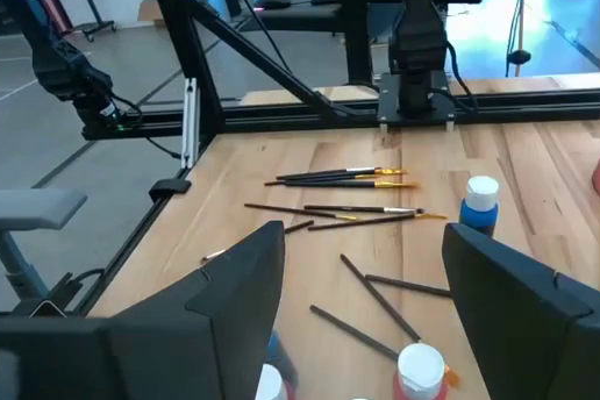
For the blue bottle seen at (480, 208) versus the white cap seen at (421, 365) in the camera frame, the vertical direction is up.
The white cap seen at (421, 365) is, relative to the gripper in this image, on the right.
In order to be centred horizontally, the blue bottle seen at (480, 208) would have to be shifted to the left.
Pushing the white cap seen at (421, 365) to the blue bottle seen at (480, 208) moves it, in depth from the camera, farther
